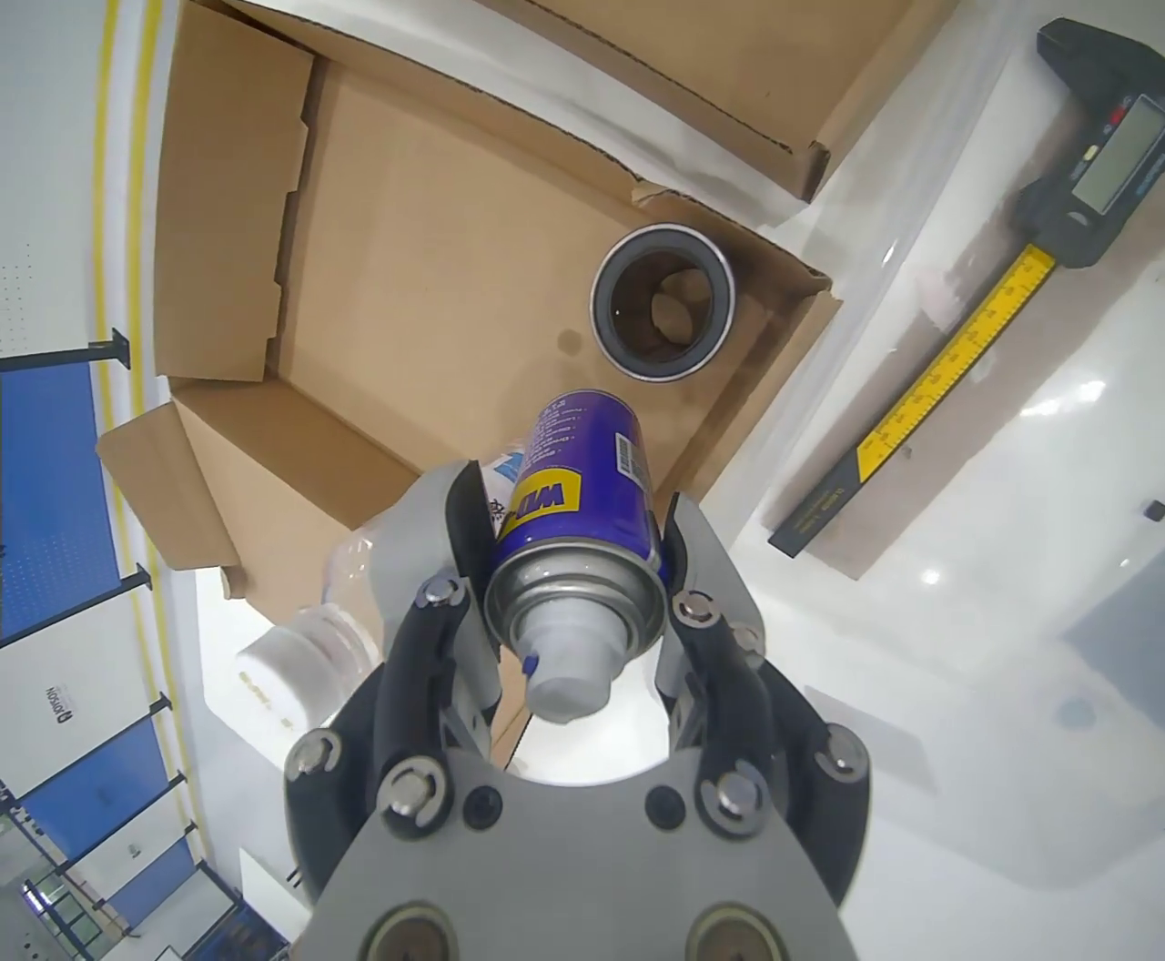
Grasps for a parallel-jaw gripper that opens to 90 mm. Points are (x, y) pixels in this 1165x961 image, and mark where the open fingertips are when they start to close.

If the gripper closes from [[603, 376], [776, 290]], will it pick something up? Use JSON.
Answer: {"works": true}

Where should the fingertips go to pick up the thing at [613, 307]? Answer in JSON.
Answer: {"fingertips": [[577, 297], [781, 313]]}

